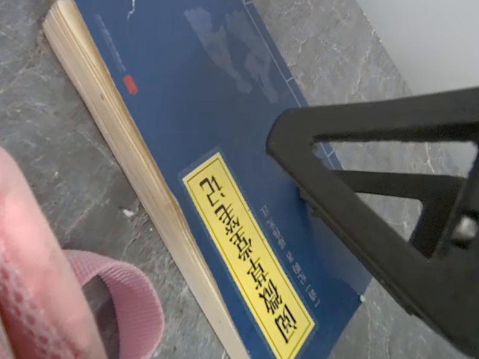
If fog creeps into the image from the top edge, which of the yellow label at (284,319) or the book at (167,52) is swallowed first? The book.
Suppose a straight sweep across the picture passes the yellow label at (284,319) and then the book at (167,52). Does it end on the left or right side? Left.
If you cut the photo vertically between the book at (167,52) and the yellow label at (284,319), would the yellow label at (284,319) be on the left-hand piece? No.
